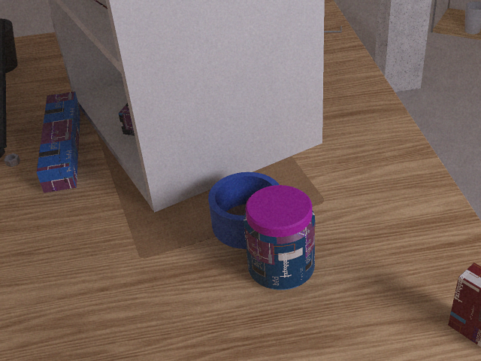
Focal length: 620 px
the box @ (x=59, y=143) ↔ the jar @ (x=279, y=237) distance ... 41.2 cm.
the jar @ (x=279, y=237) depth estimate ... 65.7 cm.
farther of the box @ (x=59, y=143) and the point at (x=478, y=307) ... The box @ (x=59, y=143).
the nut @ (x=12, y=160) camera range ... 93.2 cm.
dist the nut @ (x=12, y=160) to the point at (x=478, y=307) ... 68.0 cm.
